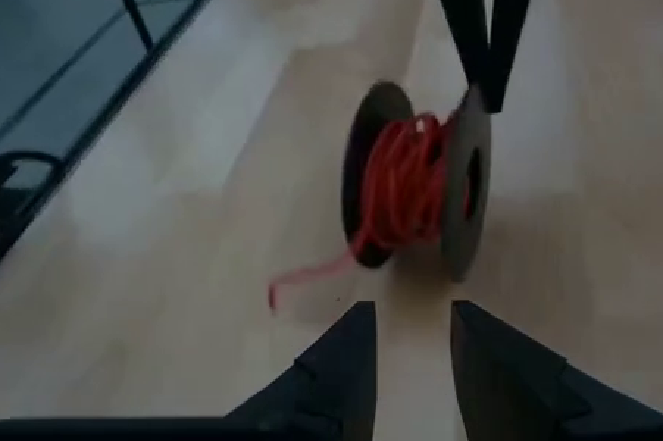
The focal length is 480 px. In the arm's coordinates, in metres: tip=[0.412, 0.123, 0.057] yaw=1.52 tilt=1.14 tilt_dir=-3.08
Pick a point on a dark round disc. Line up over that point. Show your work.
Dark round disc: pixel (469, 138)
Where the gripper would land: (443, 421)
Error right in the image ≈ 0.022 m
Error up in the image ≈ 0.068 m
Image right, in the arm's axes = (cos(yaw), sin(yaw)) = (cos(1.52), sin(1.52)) = (0.051, 0.999)
Image up, in the arm's axes = (-sin(yaw), cos(yaw)) = (-0.999, 0.051)
Move = error right · image right + error up · image up = 0.022 · (0.051, 0.999) + 0.068 · (-0.999, 0.051) = (-0.067, 0.025) m
Target = tip + move = (0.412, 0.123) + (-0.067, 0.025) = (0.345, 0.148) m
Length of the move = √((-0.067)² + 0.025²) = 0.072 m
Lined up to begin with (within 0.02 m)? 0.072 ≥ 0.02, so no
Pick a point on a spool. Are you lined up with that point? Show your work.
Spool: pixel (462, 219)
Where the gripper would land: (443, 421)
Error right in the image ≈ 0.016 m
Error up in the image ≈ 0.055 m
Image right, in the arm's axes = (cos(yaw), sin(yaw)) = (cos(1.52), sin(1.52)) = (0.051, 0.999)
Image up, in the arm's axes = (-sin(yaw), cos(yaw)) = (-0.999, 0.051)
Move = error right · image right + error up · image up = 0.016 · (0.051, 0.999) + 0.055 · (-0.999, 0.051) = (-0.054, 0.019) m
Target = tip + move = (0.412, 0.123) + (-0.054, 0.019) = (0.358, 0.142) m
Length of the move = √((-0.054)² + 0.019²) = 0.057 m
Lined up (within 0.02 m)? 0.057 ≥ 0.02, so no
